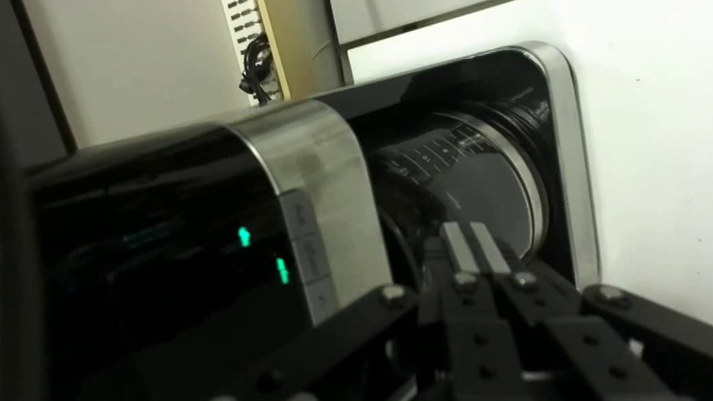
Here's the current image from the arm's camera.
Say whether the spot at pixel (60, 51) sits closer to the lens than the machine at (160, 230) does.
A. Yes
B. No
B. No

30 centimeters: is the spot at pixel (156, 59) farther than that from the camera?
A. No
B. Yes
B. Yes

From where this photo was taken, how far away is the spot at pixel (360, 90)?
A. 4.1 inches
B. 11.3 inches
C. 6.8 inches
B. 11.3 inches

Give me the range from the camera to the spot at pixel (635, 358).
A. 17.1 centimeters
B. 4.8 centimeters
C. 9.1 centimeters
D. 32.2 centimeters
C. 9.1 centimeters

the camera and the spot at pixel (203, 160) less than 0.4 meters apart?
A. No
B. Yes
B. Yes

